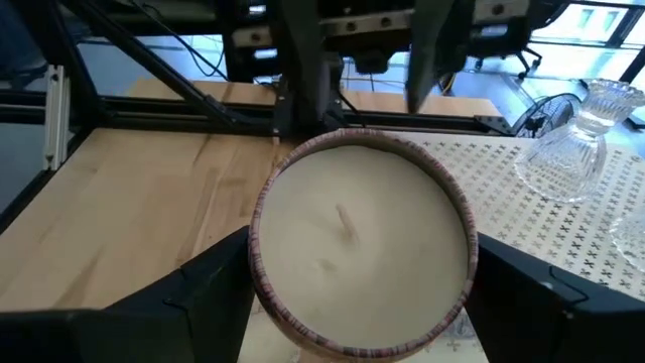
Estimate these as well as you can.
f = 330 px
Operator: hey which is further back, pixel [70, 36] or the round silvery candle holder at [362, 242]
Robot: It would be pixel [70, 36].
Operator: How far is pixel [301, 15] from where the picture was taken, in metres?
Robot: I'd estimate 0.17 m.
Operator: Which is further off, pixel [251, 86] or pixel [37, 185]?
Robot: Farther: pixel [251, 86]
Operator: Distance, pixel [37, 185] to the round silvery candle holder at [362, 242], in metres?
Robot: About 0.55 m.
